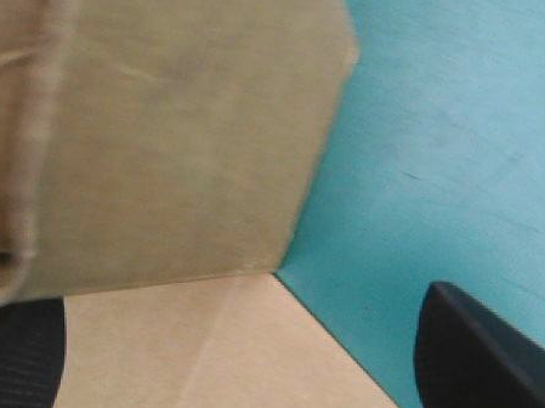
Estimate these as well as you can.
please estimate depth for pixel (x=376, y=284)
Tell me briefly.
Its depth is about 24.6cm.
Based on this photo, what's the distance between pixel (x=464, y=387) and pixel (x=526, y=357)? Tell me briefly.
Just about 1.4cm.
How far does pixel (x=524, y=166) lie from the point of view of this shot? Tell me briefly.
Approximately 23.5cm.
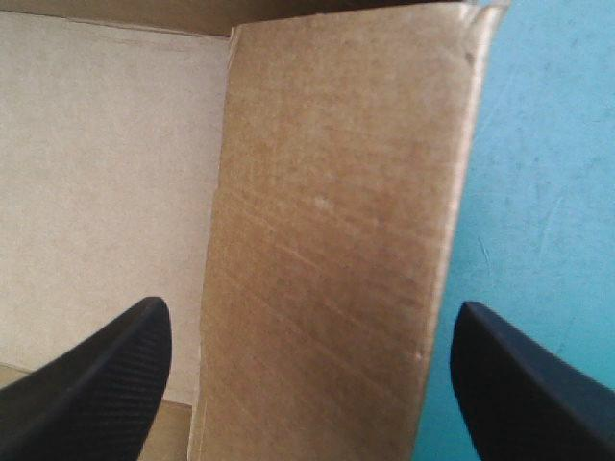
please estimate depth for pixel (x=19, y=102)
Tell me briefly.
Its depth is about 22.5cm.
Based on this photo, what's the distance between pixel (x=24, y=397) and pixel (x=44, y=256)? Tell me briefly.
Just about 18.1cm.
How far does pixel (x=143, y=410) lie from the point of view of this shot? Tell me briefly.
Approximately 10.6cm.
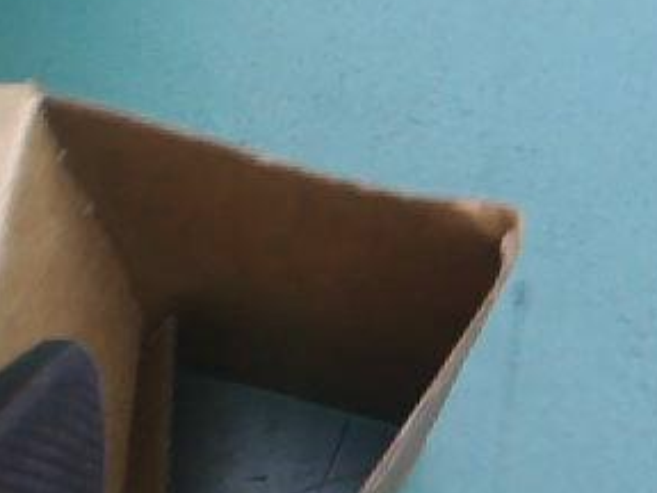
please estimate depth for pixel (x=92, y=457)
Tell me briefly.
Its depth is about 12.4cm.
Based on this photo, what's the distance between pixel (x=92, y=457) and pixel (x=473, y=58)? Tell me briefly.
Just about 35.3cm.
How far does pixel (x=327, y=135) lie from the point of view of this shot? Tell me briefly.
Approximately 43.7cm.
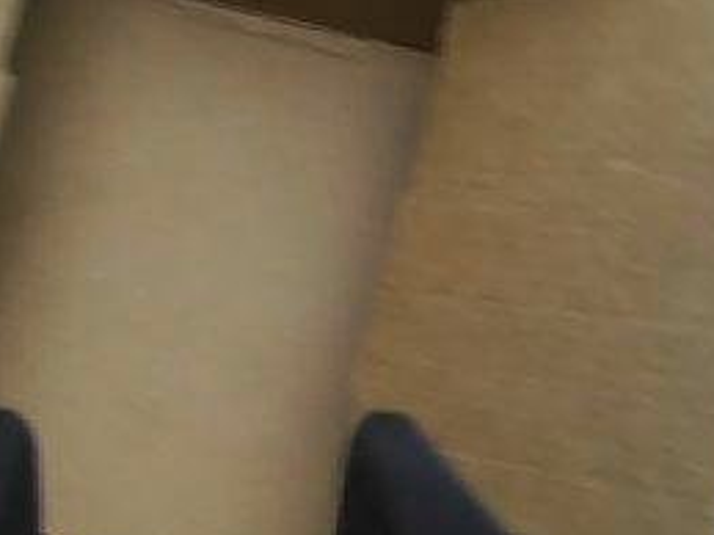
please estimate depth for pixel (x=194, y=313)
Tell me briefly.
Its depth is about 40.9cm.
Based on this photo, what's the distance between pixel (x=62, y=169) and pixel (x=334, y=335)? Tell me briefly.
Just about 9.8cm.
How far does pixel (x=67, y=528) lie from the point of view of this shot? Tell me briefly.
Approximately 39.3cm.
